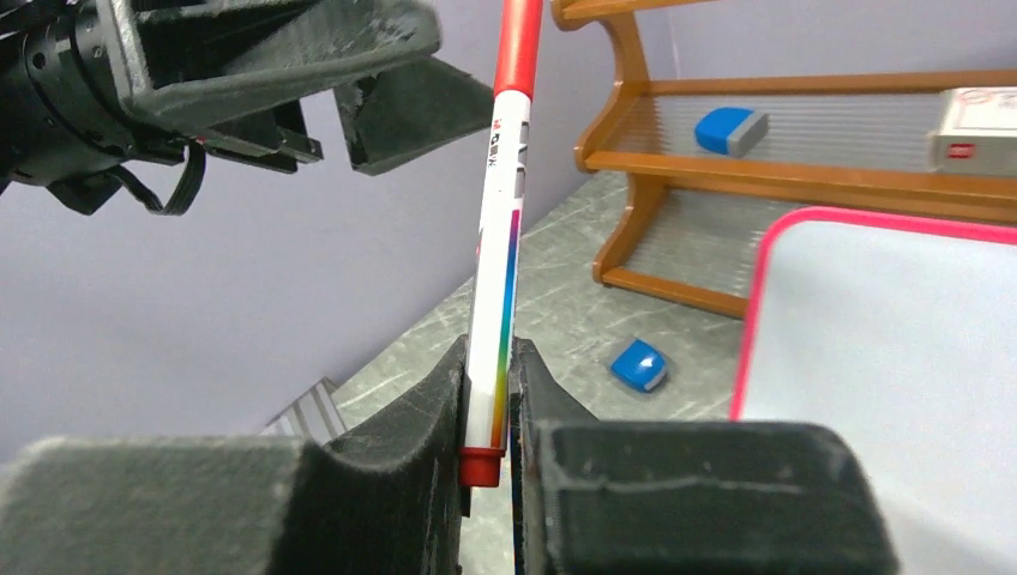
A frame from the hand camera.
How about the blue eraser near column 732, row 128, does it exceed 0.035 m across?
yes

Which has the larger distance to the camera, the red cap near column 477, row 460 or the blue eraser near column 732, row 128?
Probably the blue eraser.

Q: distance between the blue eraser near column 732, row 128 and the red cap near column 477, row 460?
Best guess: 0.431 m.

